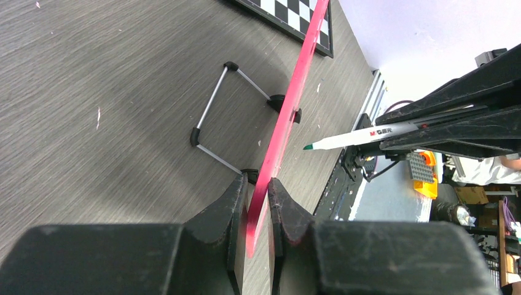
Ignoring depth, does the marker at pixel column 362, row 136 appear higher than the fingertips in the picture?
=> Yes.
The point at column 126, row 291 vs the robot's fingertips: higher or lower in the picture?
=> Lower.
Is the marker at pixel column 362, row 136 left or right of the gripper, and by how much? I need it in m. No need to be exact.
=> 0.07 m right.
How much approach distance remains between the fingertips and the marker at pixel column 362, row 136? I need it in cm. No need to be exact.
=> Around 4 cm.
